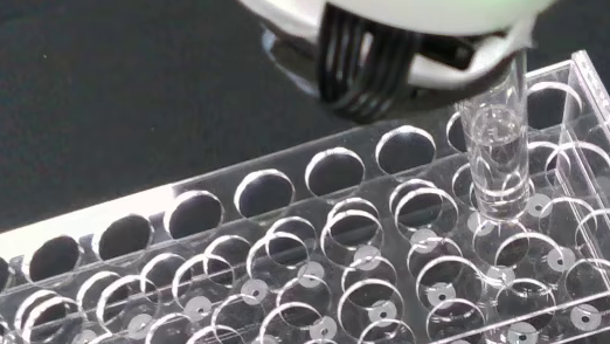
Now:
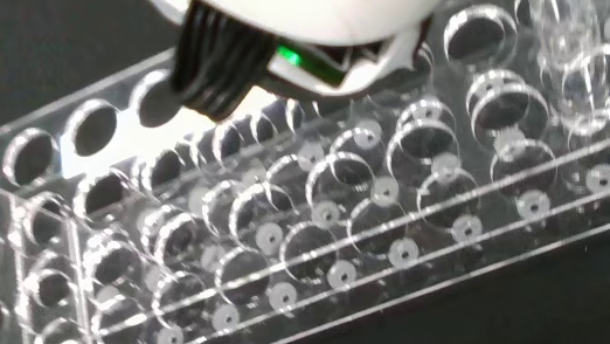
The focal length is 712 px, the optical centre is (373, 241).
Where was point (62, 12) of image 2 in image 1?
[17, 129]
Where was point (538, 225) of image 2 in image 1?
out of view
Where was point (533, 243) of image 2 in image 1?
out of view
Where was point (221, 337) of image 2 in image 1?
out of view
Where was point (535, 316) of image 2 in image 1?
out of view
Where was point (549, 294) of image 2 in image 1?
out of view
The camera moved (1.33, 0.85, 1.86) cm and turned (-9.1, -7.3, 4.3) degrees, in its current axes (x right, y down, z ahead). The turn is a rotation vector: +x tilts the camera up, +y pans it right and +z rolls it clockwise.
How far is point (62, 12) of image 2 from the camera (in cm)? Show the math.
Match in image 1: (17, 129)
Lens distortion: small
With the camera's turn undone = (17, 129) rotated by (9.1, 7.3, -4.3) degrees = (103, 42)
Shift in x = 103 - 62 = 41 px
Pixels from centre = 103 - 373 = -270 px
Depth = (focal length × move right - pixels from centre × move ahead) / shift = (712 × 1.33 - (-270) × 1.86) / 41 = (946.96 - (-502.2)) / 41 = 1449.16 / 41 = 35.3 cm
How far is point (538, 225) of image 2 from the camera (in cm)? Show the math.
Match in image 1: out of view, so can't triangulate
Depth ≈ 24.8 cm
